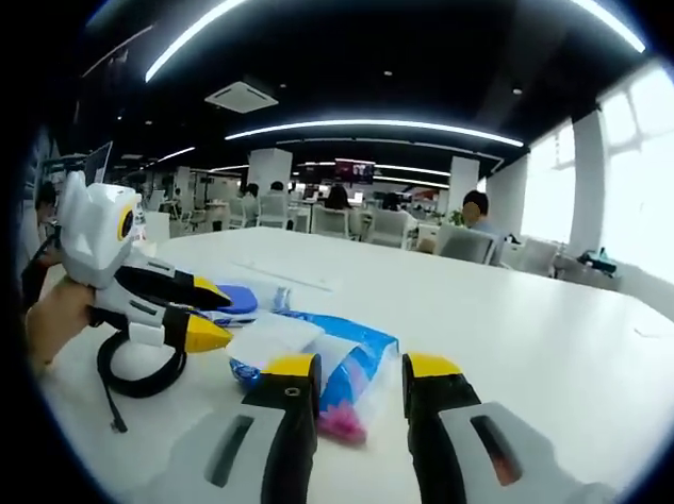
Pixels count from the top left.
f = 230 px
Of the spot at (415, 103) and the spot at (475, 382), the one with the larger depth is the spot at (415, 103).
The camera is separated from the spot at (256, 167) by 497 centimeters.
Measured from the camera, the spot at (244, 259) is 59 centimeters away.
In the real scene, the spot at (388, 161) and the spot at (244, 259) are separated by 509 centimeters, point to point.
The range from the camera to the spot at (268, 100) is 285 centimeters.
